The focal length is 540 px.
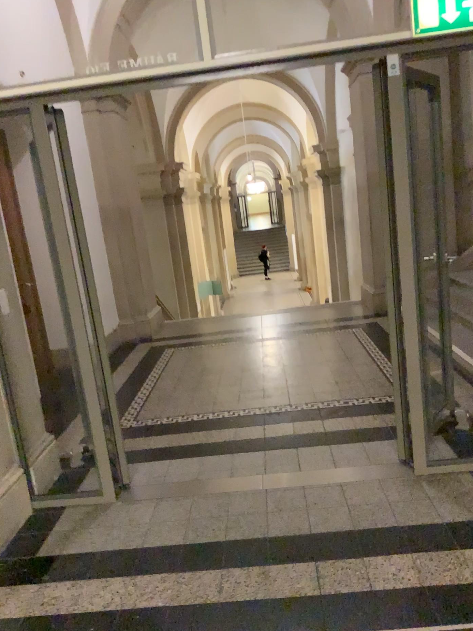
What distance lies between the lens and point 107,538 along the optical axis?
2.65 metres

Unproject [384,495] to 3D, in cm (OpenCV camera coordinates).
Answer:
(75, 91, 276)

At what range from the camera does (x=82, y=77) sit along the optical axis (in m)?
2.59

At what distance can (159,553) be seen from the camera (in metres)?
2.49

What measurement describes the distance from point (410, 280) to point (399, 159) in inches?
24.2

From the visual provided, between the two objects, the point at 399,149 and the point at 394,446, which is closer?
the point at 399,149

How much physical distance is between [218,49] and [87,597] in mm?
2488

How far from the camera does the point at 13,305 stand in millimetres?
3105

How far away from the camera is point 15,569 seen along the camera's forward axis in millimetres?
2509

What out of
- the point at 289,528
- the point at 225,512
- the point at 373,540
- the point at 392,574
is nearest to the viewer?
the point at 392,574

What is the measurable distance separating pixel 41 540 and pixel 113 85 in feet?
7.41

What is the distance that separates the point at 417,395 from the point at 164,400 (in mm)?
2211

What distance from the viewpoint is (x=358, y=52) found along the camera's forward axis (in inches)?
98.2

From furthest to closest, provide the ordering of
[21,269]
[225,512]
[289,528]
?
[21,269] > [225,512] > [289,528]

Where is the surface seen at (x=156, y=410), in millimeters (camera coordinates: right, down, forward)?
(-622, 741, 4239)

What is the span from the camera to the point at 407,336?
2891mm

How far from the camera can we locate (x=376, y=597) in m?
2.07

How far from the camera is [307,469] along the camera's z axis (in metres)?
3.12

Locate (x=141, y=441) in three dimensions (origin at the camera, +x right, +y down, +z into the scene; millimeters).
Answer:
(-646, 853, 3691)

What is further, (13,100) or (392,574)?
(13,100)

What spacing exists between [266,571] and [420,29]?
245cm

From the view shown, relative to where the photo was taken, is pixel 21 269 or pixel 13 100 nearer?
pixel 13 100

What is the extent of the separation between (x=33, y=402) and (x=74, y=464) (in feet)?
1.64
